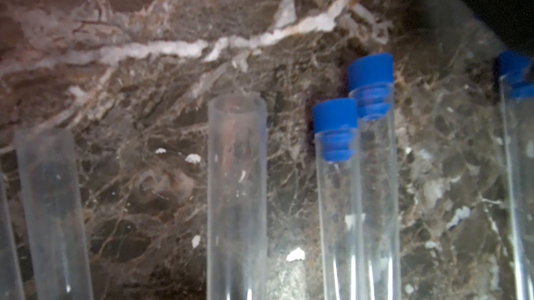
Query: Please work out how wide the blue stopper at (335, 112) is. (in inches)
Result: Close to 0.6 inches.
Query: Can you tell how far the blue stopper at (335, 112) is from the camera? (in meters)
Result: I'd estimate 0.092 meters.
